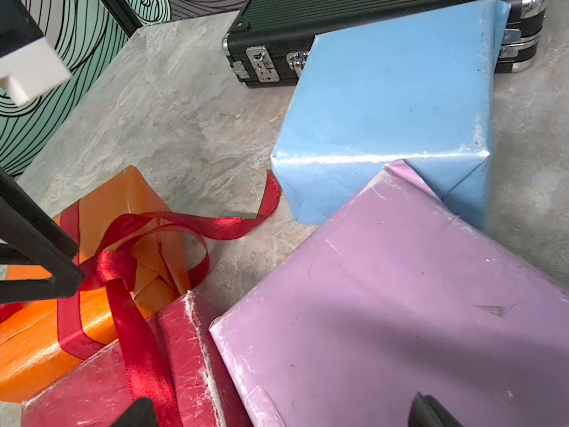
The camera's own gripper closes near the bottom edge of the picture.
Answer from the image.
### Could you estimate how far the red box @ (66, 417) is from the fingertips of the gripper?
It measures 0.17 m.

